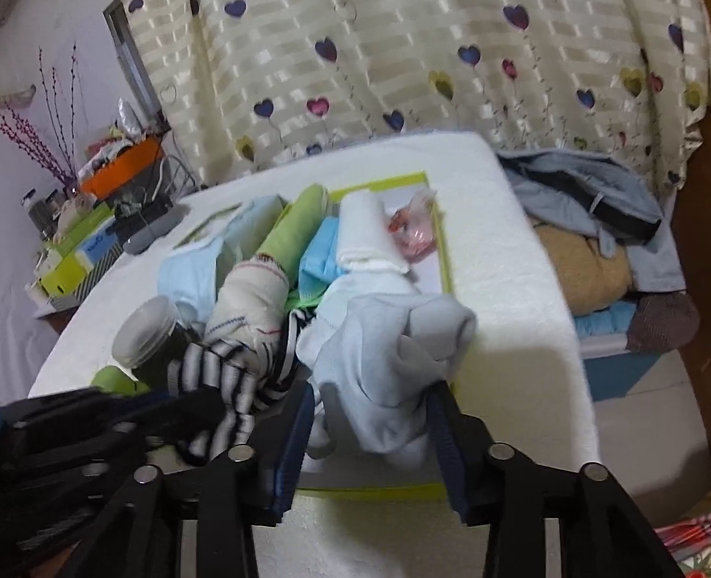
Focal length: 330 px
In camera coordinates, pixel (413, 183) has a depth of 31 centimeters.
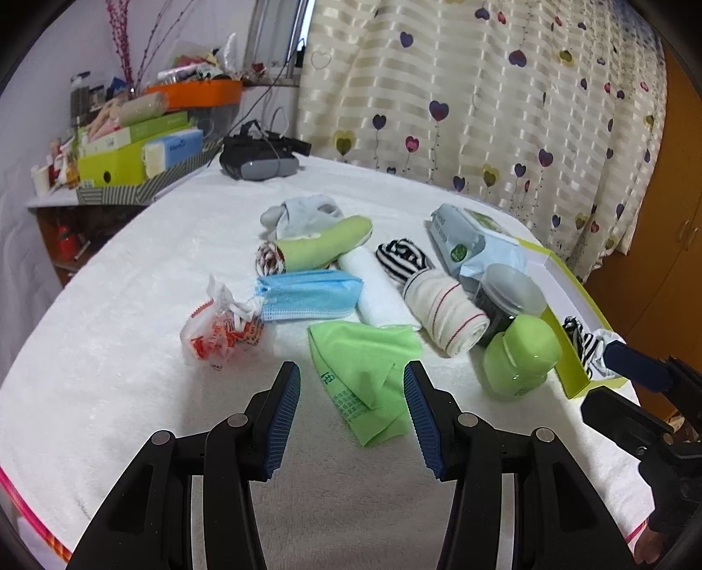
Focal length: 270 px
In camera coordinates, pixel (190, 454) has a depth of 6 centimeters.
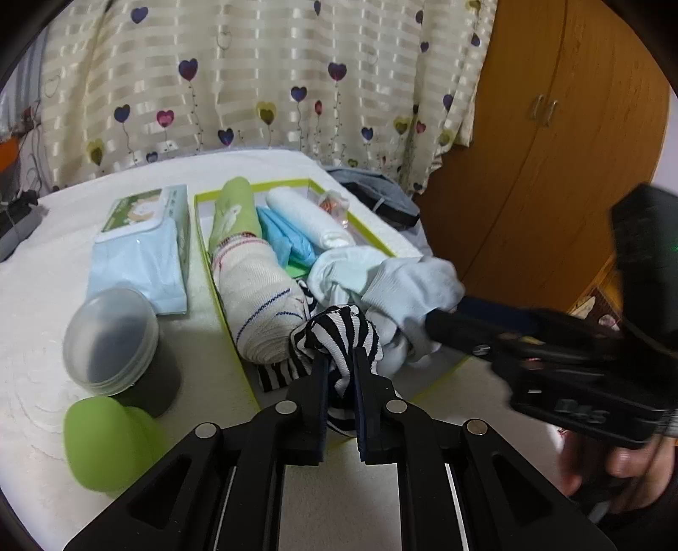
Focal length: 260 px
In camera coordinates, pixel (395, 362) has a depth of 16 centimeters.
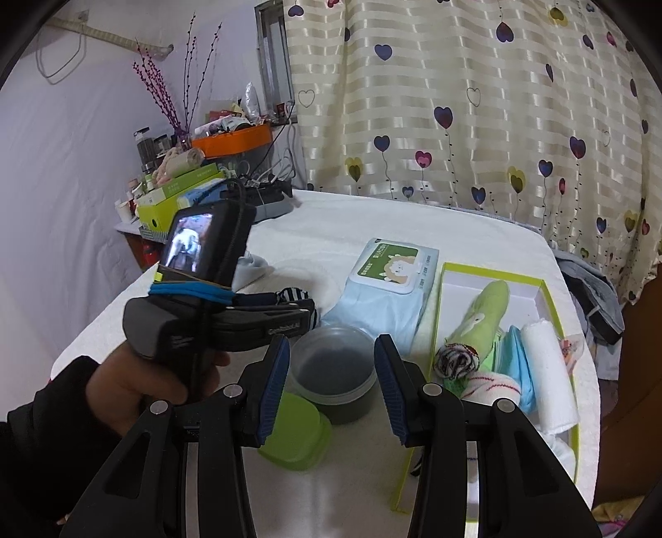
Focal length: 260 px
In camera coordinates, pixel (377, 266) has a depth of 25 centimeters.
